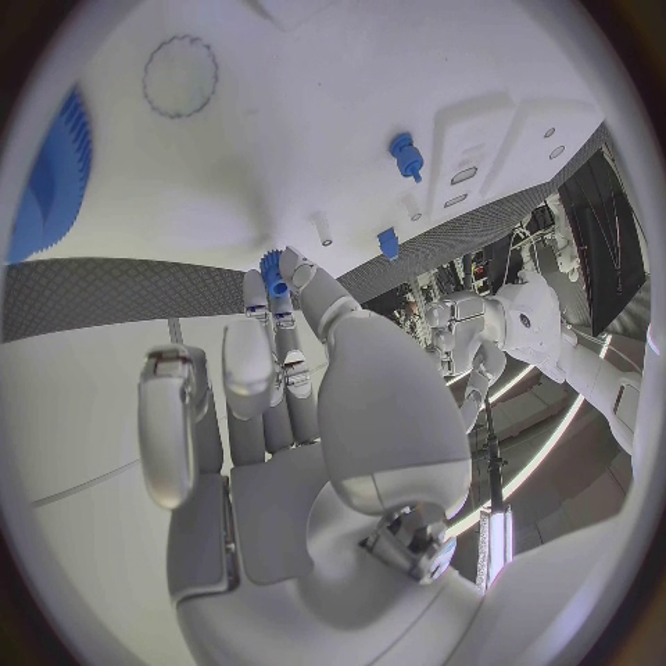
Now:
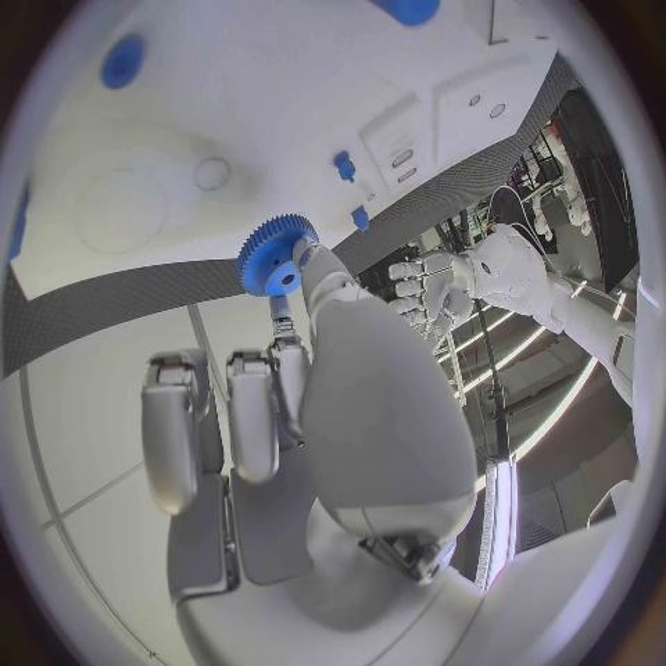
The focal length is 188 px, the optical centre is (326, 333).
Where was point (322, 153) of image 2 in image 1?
[385, 123]
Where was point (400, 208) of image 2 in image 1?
[423, 241]
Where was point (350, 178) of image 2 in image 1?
[415, 174]
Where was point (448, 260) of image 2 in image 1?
[481, 305]
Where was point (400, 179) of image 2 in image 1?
[447, 204]
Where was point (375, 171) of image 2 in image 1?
[429, 182]
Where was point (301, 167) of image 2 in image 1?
[349, 133]
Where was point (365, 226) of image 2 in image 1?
[395, 253]
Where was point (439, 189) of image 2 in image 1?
[464, 226]
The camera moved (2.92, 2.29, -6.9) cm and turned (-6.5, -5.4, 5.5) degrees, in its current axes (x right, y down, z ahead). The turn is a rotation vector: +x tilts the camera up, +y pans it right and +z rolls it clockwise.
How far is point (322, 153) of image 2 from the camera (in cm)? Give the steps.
In image 1: (385, 123)
Lens distortion: too large to triangulate
Estimated depth ≈ 12.4 cm
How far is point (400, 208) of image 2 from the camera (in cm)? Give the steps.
In image 1: (423, 241)
Lens distortion: too large to triangulate
Estimated depth ≈ 30.3 cm
